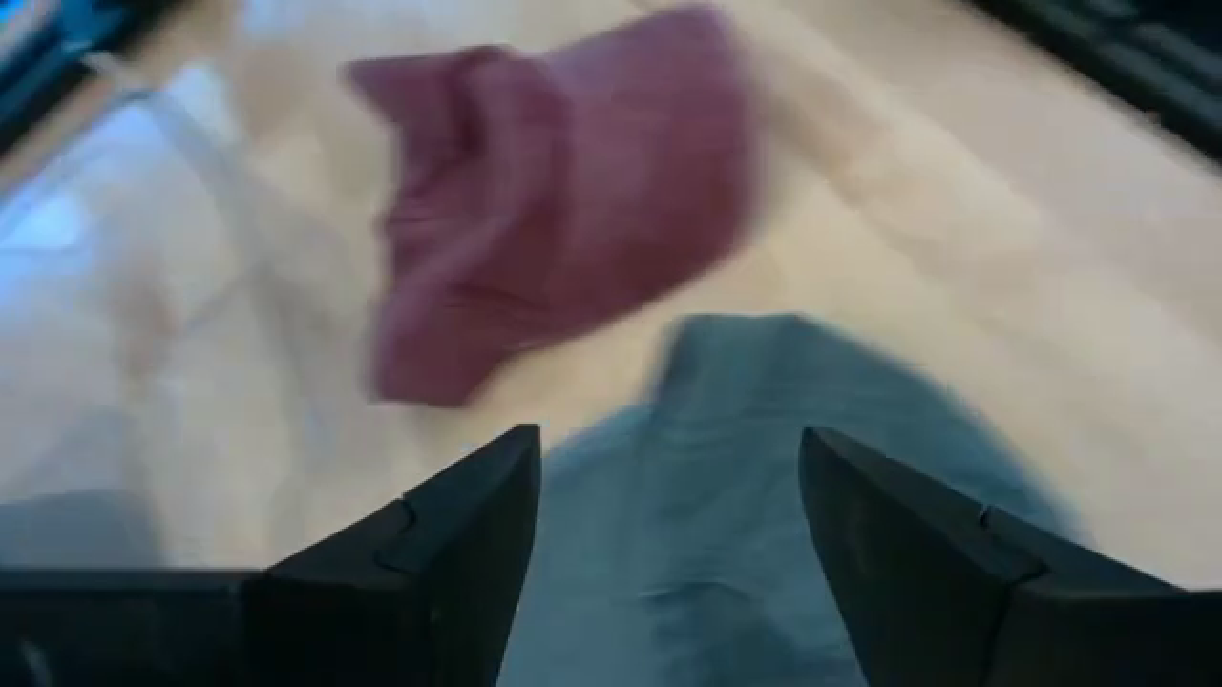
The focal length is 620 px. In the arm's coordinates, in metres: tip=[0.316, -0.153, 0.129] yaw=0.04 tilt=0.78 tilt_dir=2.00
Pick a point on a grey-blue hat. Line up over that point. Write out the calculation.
Grey-blue hat: pixel (764, 478)
Where the gripper would land: (770, 521)
Gap right in the picture ~ 0.000 m
Gap up in the picture ~ 0.015 m
Picture right, in the arm's axes = (cos(yaw), sin(yaw)) = (cos(0.04), sin(0.04)) = (0.999, 0.040)
Picture up, in the arm's axes = (-sin(yaw), cos(yaw)) = (-0.040, 0.999)
Move = gap right * picture right + gap up * picture up = 0.000 * (0.999, 0.040) + 0.015 * (-0.040, 0.999) = (-0.001, 0.015) m
New position = tip + move = (0.316, -0.153) + (-0.001, 0.015) = (0.315, -0.138) m
Length of the move = sqrt((-0.001)**2 + 0.015**2) = 0.015 m
Lined up before the move (within 0.02 m)? 0.015 < 0.02, so yes
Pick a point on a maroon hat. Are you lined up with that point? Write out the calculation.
Maroon hat: pixel (554, 210)
Where the gripper would land: (770, 521)
Gap right in the picture ~ -0.067 m
Gap up in the picture ~ 0.117 m
Picture right, in the arm's axes = (cos(yaw), sin(yaw)) = (cos(0.04), sin(0.04)) = (0.999, 0.040)
Picture up, in the arm's axes = (-sin(yaw), cos(yaw)) = (-0.040, 0.999)
Move = gap right * picture right + gap up * picture up = -0.067 * (0.999, 0.040) + 0.117 * (-0.040, 0.999) = (-0.072, 0.114) m
New position = tip + move = (0.316, -0.153) + (-0.072, 0.114) = (0.244, -0.039) m
Length of the move = sqrt((-0.072)**2 + 0.114**2) = 0.135 m
Lined up (within 0.02 m)? 0.135 >= 0.02, so no
